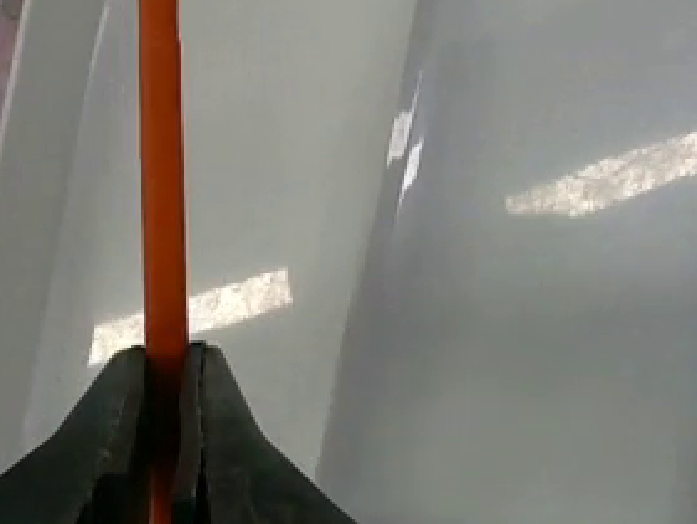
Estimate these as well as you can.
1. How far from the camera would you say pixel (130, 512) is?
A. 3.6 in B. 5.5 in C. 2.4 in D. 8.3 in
A.
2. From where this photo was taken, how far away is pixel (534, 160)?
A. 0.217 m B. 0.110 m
A.
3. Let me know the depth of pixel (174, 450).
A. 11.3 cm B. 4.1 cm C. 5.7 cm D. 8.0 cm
A.
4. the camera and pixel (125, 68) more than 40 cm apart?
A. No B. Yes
A.
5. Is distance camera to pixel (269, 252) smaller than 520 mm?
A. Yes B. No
A.
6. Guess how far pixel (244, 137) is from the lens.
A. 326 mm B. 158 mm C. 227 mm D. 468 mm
C.
